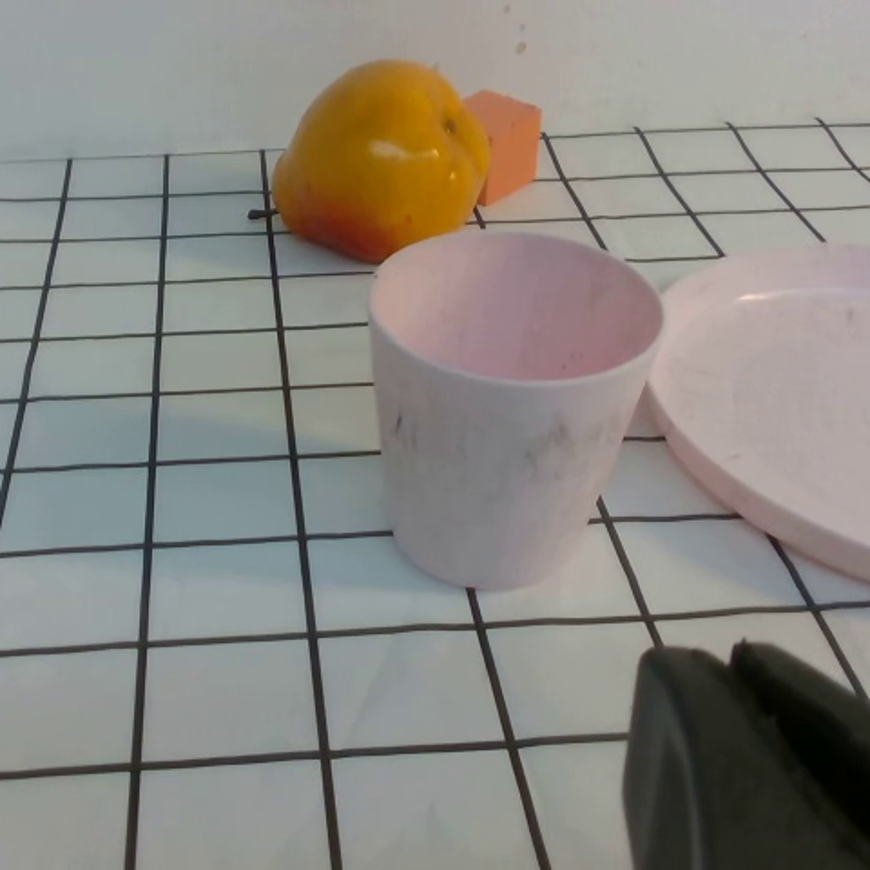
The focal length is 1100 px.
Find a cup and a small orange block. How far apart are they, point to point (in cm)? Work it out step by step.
Cup: pixel (515, 339), depth ≈ 33.8 cm
Small orange block: pixel (510, 122), depth ≈ 50.2 cm
Offset across the image ≈ 11.8 cm
Depth offset = 50.2 - 33.8 = 16.4 cm
Distance = sqrt(offset across the image^2 + depth offset^2) = sqrt(11.8^2 + 16.4^2) = 20.2 cm
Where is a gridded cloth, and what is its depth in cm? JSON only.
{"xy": [67, 599], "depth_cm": 32.7}
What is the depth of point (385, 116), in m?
0.434
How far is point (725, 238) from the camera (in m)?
0.491
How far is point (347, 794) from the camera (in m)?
0.275
